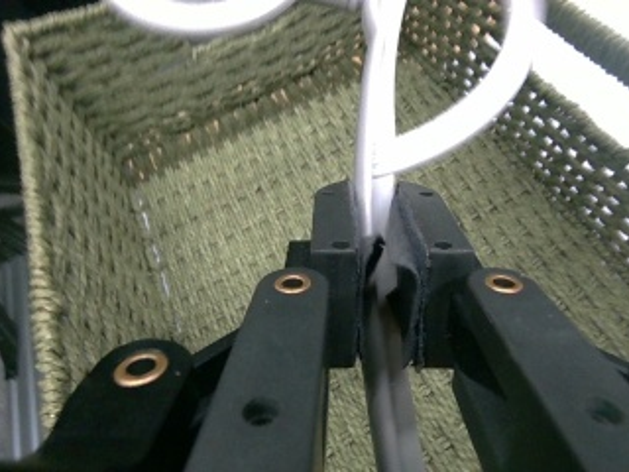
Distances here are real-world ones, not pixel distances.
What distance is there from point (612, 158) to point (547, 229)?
0.061 m

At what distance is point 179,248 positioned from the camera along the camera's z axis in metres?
0.297

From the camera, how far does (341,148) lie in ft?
1.035

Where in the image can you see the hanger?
(376, 148)

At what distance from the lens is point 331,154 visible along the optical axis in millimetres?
315

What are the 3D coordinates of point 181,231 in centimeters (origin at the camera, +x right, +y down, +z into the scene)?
(-9.2, -0.3, 30.4)

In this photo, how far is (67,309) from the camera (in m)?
0.172

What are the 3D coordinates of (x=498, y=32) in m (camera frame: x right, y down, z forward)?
(0.109, -0.120, 0.244)

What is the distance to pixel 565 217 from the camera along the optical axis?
25.6 centimetres

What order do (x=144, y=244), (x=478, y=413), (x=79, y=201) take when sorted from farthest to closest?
(x=144, y=244), (x=79, y=201), (x=478, y=413)

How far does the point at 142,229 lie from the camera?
31.1 cm

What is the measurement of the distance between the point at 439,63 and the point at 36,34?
26.8cm

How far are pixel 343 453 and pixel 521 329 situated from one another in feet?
0.606

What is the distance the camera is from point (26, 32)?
0.266 m

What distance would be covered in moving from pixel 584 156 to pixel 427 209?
0.593ft

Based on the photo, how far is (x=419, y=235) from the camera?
8.6 centimetres

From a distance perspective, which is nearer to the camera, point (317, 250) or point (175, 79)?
point (317, 250)

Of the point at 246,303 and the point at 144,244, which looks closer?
the point at 246,303
